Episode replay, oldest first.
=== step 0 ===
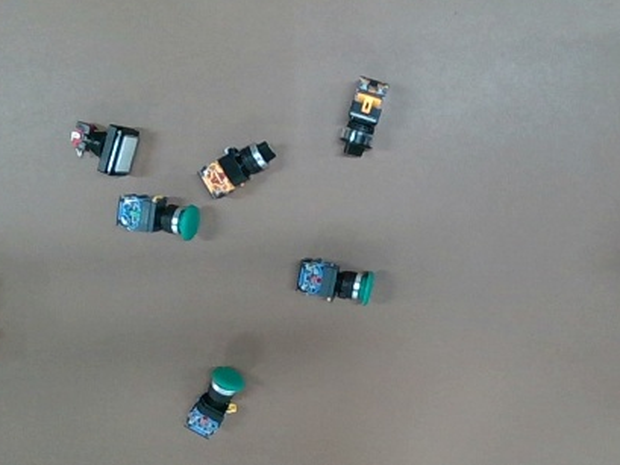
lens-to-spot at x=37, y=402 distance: 28.0 inches
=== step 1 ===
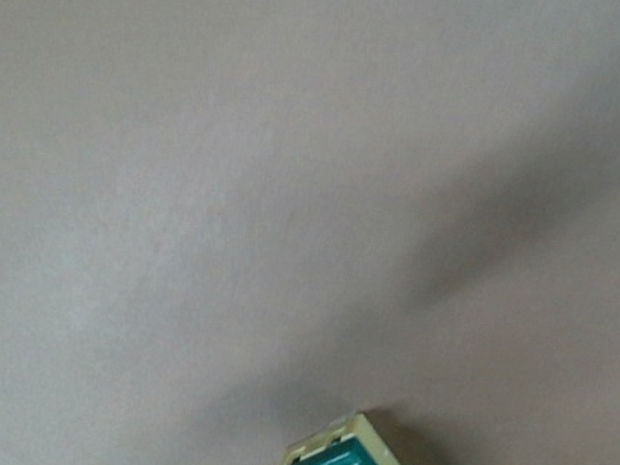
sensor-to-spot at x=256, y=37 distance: 8.3 inches
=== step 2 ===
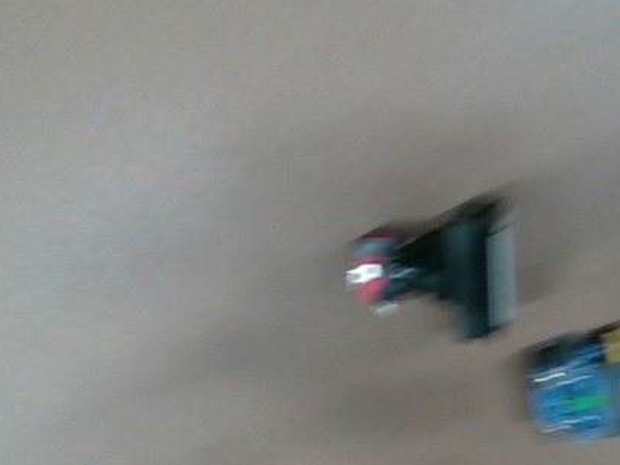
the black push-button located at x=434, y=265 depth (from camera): 8.8 inches
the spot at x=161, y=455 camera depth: 12.5 inches
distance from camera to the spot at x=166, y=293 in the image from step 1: 10.0 inches
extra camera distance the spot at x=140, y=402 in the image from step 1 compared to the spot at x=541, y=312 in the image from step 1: 2.6 inches
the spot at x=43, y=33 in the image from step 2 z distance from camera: 10.6 inches
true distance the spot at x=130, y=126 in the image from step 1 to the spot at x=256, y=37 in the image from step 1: 2.4 inches
